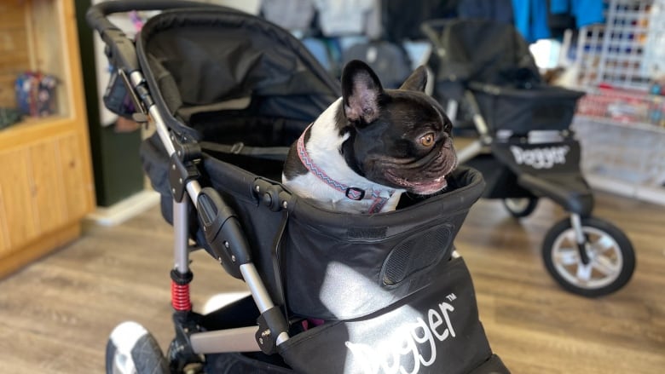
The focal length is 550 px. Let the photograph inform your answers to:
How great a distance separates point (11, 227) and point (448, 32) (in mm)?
2047

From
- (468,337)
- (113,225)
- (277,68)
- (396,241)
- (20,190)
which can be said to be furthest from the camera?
(113,225)

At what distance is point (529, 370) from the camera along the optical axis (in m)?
1.72

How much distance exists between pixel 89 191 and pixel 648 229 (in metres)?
2.77

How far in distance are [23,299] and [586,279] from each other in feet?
7.05

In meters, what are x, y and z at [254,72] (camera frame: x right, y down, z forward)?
(-0.23, -0.33, 1.60)

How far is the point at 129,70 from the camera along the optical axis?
4.25 feet

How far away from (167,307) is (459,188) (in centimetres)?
134

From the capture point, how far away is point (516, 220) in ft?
9.57

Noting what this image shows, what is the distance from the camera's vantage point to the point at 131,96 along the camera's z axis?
1334mm

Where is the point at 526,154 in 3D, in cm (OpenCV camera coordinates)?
(80, -13, 225)

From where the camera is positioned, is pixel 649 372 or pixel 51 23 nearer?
pixel 649 372

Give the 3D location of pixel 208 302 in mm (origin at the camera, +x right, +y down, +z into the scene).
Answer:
(-452, 422, 1995)

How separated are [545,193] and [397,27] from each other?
7.31ft

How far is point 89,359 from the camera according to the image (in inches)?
67.2

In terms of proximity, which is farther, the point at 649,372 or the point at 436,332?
the point at 649,372

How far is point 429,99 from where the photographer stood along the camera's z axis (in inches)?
40.8

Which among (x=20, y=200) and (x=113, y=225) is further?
(x=113, y=225)

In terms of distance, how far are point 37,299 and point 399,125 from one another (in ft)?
5.54

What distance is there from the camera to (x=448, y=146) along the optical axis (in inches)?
40.1

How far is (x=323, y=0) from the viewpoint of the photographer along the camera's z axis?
3.88 metres

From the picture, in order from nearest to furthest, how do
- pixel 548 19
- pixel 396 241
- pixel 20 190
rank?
pixel 396 241 → pixel 20 190 → pixel 548 19

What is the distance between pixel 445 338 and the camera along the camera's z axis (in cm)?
107
